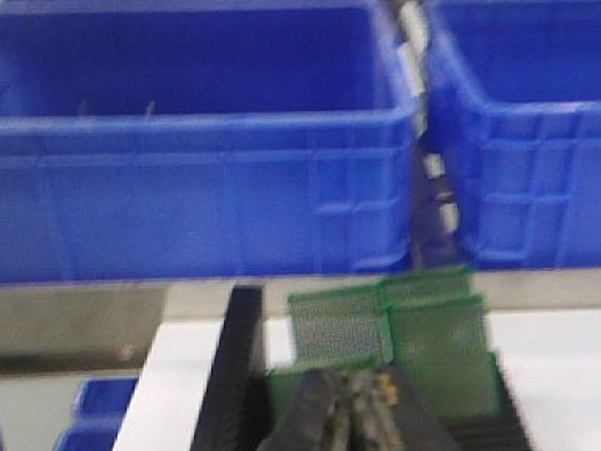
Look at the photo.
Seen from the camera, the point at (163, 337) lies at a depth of 624mm.
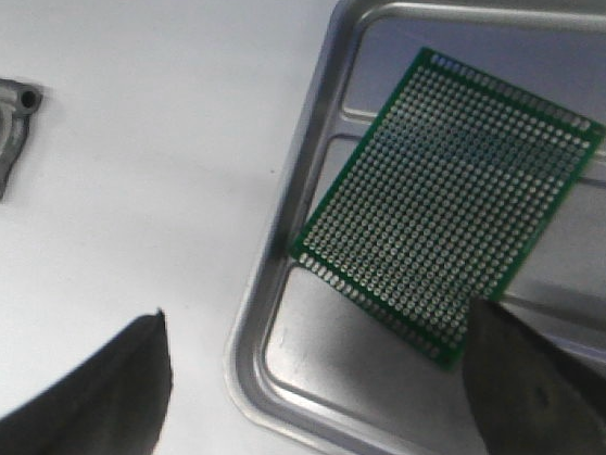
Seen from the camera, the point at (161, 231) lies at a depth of 199mm.
